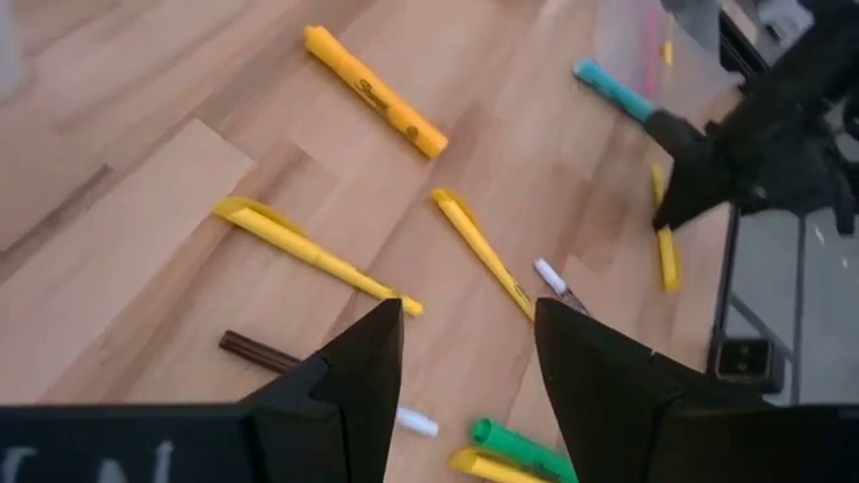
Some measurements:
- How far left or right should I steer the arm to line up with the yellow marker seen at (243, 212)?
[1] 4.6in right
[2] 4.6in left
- 2
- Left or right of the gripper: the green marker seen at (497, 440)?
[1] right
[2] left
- 1
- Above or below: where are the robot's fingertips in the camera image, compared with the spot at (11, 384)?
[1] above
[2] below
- 1
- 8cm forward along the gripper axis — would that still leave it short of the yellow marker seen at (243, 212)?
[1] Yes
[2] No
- 1
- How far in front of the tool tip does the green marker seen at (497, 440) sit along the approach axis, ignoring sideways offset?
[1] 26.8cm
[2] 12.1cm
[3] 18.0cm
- 2
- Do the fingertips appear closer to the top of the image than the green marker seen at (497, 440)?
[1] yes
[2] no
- 1
